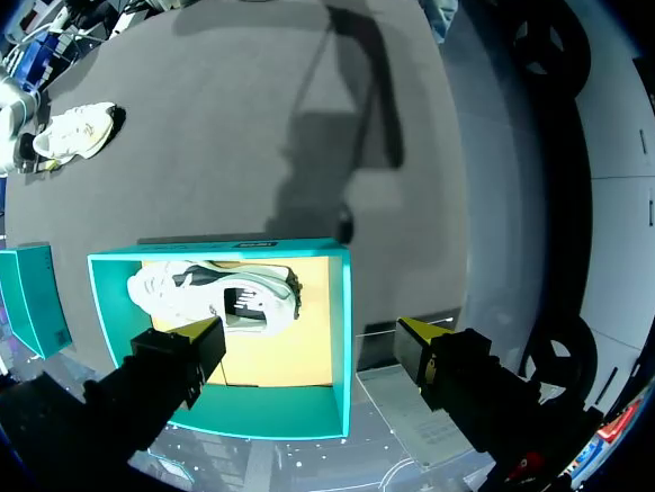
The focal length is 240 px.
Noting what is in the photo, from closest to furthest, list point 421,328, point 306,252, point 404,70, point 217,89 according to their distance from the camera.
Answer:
point 421,328, point 306,252, point 217,89, point 404,70

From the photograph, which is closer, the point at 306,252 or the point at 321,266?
the point at 306,252

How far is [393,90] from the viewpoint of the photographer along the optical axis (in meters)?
0.365

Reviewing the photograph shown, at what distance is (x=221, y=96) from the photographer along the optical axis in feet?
1.094

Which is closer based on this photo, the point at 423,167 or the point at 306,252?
the point at 306,252

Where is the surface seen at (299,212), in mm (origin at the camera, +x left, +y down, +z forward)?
(44, -54, 375)

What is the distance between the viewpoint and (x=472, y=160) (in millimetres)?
399

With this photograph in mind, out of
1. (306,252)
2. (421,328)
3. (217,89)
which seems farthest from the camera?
(217,89)

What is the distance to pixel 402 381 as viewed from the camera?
364mm

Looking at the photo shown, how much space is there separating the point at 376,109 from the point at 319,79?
0.384 ft

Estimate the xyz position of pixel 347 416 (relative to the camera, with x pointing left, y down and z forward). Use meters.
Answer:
(-0.030, 0.244, 0.278)

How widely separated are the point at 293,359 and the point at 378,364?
0.554 feet

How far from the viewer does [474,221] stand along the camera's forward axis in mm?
414

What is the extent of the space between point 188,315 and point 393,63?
568 millimetres

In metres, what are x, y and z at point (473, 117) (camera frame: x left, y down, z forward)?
(-0.319, -0.272, 0.389)

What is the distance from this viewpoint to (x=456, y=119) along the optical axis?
0.385 metres

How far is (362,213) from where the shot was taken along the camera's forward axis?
386mm

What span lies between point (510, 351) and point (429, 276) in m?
0.422

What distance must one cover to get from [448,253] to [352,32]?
490 millimetres

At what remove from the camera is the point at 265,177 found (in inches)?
14.28

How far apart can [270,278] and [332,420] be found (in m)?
0.259

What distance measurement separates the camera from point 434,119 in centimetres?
38.0

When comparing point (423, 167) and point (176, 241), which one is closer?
point (176, 241)
